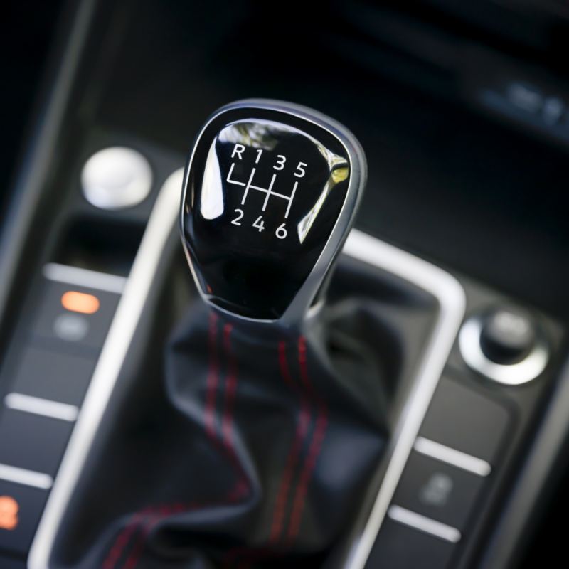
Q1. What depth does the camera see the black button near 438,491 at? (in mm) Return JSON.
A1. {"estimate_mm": 471}

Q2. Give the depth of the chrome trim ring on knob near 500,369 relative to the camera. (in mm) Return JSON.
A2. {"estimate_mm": 478}

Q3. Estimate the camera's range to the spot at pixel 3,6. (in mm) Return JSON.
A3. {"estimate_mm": 634}

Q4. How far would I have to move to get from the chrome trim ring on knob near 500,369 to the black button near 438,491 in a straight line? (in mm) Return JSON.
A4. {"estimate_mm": 54}

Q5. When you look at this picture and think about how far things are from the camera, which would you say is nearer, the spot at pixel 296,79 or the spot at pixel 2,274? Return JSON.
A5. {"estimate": "spot at pixel 2,274"}

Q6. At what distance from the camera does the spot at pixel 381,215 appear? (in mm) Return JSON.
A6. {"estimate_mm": 525}

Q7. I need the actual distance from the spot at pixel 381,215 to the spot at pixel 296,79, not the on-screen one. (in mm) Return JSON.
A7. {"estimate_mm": 83}

